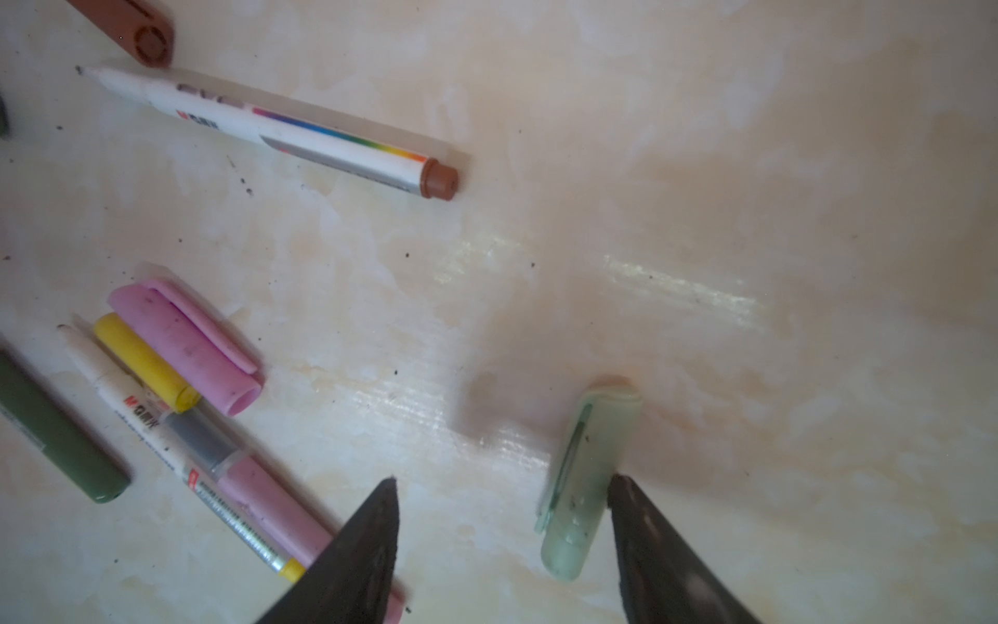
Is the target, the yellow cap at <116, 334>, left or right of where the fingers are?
left
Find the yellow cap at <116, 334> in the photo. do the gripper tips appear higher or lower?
lower
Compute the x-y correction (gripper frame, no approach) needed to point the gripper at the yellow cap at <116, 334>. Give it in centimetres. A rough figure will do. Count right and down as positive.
(-14, -2)
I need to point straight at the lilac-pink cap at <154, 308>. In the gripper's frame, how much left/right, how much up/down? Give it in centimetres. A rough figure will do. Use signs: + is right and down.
(-12, -3)
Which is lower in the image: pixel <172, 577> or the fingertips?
pixel <172, 577>
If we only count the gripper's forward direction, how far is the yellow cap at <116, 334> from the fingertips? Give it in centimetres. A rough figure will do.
4
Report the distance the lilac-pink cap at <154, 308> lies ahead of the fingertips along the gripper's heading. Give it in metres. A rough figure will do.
0.05
